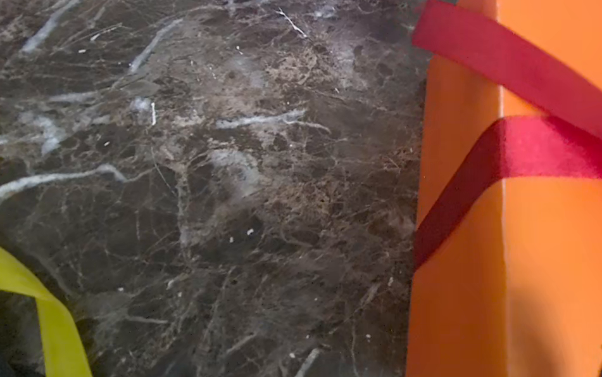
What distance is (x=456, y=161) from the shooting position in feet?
0.526

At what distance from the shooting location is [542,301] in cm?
10.6

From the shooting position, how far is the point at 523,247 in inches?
4.35

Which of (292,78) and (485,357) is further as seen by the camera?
(292,78)

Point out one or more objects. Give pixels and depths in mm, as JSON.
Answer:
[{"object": "orange box", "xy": [566, 281], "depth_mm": 107}, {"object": "red ribbon", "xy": [536, 149], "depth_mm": 118}]

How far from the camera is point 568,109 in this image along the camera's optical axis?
119mm

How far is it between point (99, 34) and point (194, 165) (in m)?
0.093

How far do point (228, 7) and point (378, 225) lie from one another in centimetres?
15.5

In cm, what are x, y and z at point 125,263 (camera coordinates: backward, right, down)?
(-22.2, -7.6, 3.0)

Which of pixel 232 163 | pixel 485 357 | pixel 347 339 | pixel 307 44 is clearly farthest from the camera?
pixel 307 44

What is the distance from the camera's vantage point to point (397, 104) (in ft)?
0.810

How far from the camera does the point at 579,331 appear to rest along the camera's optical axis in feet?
0.338

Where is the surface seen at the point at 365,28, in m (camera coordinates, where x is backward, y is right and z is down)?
(-0.264, 0.042, -0.097)

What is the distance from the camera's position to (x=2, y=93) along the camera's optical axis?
0.248 m

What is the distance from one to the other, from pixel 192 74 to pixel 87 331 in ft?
0.411

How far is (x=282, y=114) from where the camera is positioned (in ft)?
0.805

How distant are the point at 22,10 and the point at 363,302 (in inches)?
9.33

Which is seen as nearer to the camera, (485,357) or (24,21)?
(485,357)
